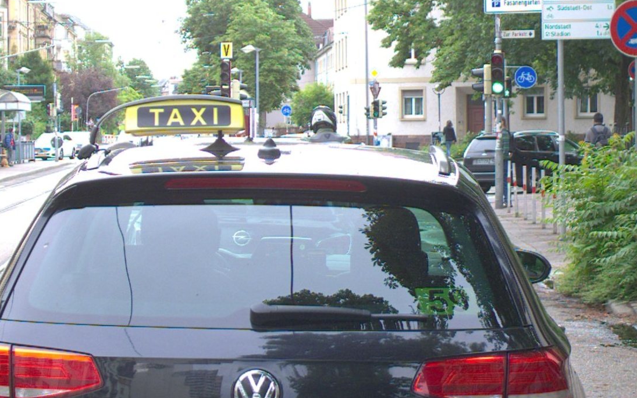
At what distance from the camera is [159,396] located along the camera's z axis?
4.65 m

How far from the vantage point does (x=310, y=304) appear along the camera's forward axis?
4799 millimetres

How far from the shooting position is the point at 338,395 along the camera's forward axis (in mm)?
4734

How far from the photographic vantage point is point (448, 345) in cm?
478

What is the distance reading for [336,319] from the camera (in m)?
4.75

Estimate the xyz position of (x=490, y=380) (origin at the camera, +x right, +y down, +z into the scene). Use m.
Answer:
(0.41, 0.43, 4.78)

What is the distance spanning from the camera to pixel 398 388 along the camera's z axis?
474 cm

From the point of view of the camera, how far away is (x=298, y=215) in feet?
15.9

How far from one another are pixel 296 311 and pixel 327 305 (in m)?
0.09

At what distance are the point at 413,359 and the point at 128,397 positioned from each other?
0.68m

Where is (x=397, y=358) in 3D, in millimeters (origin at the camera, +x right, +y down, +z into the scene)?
(187, 375, 4719)

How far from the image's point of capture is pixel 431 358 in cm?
476

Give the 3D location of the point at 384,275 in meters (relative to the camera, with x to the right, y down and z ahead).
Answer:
(0.15, 0.18, 4.72)

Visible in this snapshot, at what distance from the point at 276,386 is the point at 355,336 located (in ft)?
0.75

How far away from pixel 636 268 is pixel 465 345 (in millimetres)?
13721

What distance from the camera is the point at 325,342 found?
15.6ft

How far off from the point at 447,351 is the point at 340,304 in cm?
28

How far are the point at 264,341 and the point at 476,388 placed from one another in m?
0.52
